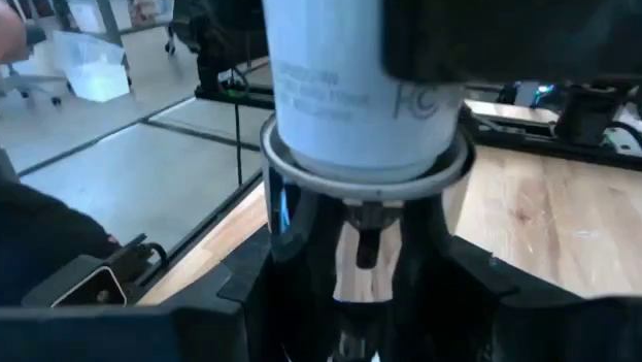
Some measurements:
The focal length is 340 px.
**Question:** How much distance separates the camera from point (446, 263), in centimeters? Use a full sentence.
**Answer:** The distance between the lens and point (446, 263) is 7.0 centimeters.

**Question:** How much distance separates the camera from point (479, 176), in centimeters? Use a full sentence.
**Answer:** The distance from the camera to point (479, 176) is 41.5 centimeters.

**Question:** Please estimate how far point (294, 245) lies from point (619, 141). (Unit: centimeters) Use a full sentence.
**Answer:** The distance from point (294, 245) to point (619, 141) is 54.1 centimeters.

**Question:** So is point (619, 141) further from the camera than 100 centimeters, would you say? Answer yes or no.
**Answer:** No.

